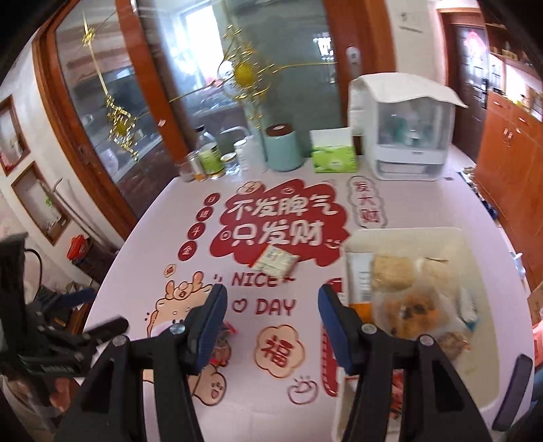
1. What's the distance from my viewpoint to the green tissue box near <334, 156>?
~54.9 cm.
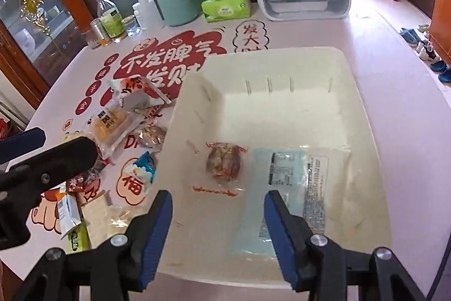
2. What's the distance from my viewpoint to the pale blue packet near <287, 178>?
~26.5 cm.
